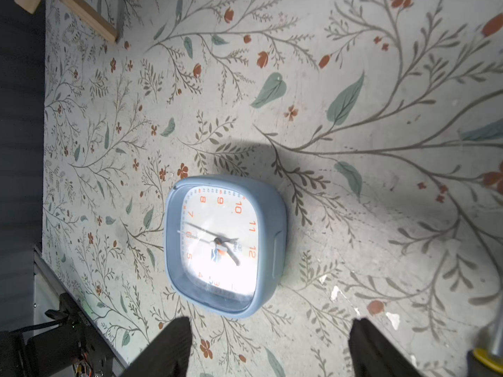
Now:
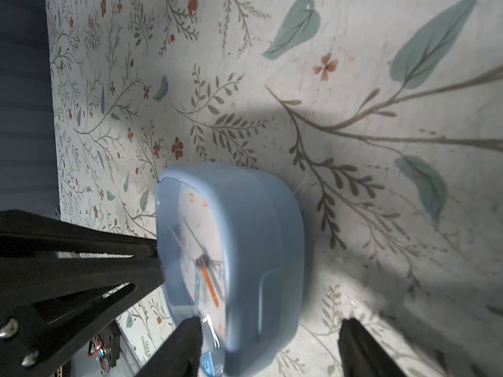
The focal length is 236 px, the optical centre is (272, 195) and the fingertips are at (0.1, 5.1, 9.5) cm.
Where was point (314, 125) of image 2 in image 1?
[286, 147]
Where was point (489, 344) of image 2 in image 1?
[392, 263]
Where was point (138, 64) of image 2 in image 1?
[147, 109]
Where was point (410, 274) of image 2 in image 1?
[349, 231]
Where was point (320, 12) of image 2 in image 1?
[285, 82]
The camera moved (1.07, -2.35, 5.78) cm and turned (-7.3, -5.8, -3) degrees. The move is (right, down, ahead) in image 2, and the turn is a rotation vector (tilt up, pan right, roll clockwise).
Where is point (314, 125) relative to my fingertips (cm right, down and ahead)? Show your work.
Match in image 1: (286, 147)
Lens distortion: small, but non-square pixels can throw off triangulation
Depth ≈ 11.3 cm
Right of the camera ≈ 2.0 cm
Down from the camera ≈ -3.2 cm
From the fingertips = (right, down, depth) − fingertips = (2.0, -3.2, 11.3) − (0.1, 5.1, 9.5) = (1.9, -8.3, 1.8) cm
Between the fingers? no
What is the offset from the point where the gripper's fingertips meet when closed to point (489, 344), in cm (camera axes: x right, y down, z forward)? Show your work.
Match in image 1: (392, 263)
Lens distortion: small
With the camera's turn undone = (392, 263) rotated by (7.3, 5.8, 3) degrees = (416, 241)
Disparity in y = 241 − 344 = -103 px
Pixels from centre = 241 − 195 = 46 px
Depth = (focal length × move down − pixels from centre × move ahead) / disparity = (236 × (-2.35) − 46 × 5.78) / (-103) = (-554.6 − 265.88) / (-103) = -820.48 / (-103) = 8.0 cm
Right of the camera ≈ 7.4 cm
Down from the camera ≈ 4.7 cm
From the fingertips = (right, down, depth) − fingertips = (7.4, 4.7, 8.0) − (0.1, 5.1, 9.5) = (7.3, -0.4, -1.5) cm
Between the fingers? no
